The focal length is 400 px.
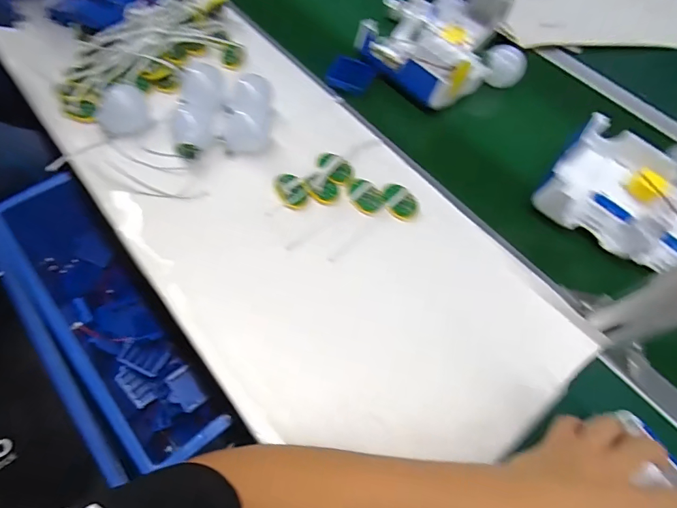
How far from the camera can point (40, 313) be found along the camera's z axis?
53.3 cm

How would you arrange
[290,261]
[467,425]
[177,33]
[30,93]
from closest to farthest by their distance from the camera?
1. [467,425]
2. [290,261]
3. [30,93]
4. [177,33]

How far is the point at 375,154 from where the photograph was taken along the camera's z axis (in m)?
0.565

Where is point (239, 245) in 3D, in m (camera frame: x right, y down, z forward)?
(-0.120, -0.010, 0.465)

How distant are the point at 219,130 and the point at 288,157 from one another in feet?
0.325

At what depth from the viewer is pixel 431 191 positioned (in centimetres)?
54.5

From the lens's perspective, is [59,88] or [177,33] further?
[177,33]

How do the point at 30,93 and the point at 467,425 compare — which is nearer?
the point at 467,425

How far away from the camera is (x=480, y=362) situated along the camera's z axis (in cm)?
45.3

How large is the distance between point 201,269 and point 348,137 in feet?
0.947

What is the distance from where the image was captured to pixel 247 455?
12.48 inches

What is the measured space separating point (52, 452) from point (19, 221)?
0.401 metres

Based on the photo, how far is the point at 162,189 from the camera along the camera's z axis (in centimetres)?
48.4

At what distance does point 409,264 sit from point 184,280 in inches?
10.56

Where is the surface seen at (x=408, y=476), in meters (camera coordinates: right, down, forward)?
(0.054, 0.178, 0.324)

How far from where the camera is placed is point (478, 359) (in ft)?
1.489

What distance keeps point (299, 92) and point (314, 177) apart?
18.6 centimetres

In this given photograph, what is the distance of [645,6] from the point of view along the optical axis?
975mm

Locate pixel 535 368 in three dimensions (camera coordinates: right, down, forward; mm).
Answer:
(208, 122, 450)

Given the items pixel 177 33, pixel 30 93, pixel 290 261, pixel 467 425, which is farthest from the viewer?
pixel 177 33

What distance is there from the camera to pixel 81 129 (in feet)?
1.732

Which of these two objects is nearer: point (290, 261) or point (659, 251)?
point (290, 261)

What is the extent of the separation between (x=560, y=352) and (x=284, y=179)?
1.225 ft
